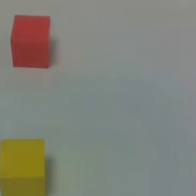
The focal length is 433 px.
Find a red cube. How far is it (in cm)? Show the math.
Location: (31, 41)
Edge pixels: (30, 67), (31, 15)
Apparent span = √((31 - 30)² + (67 - 15)²) = 52 px
Real span ≈ 5.4 cm
Depth = focal length · real span / apparent span = 433 · 5.4 / 52 = 45.0 cm
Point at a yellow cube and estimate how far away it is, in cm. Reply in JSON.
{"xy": [22, 168], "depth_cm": 35.4}
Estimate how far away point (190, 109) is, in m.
0.447
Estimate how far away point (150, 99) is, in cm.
45.5
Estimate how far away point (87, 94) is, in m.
0.459
